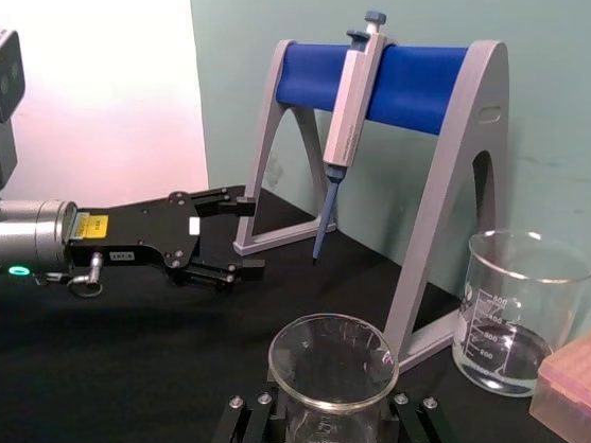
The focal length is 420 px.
dist the spot at column 141, row 286 to the spot at column 162, row 89 (cm) = 64.9
distance from camera to the spot at column 267, row 211 (cm) = 73.4
the spot at column 483, row 433 z-depth (cm) = 30.8
the spot at column 162, row 89 depth estimate (cm) = 100.4
further back: the spot at column 141, row 286 or the spot at column 117, row 3 = spot at column 117, row 3
true distance the spot at column 483, row 433 to the spot at column 476, row 326 (cm) = 8.2
depth reading for the spot at column 118, row 275 (cm) = 52.5
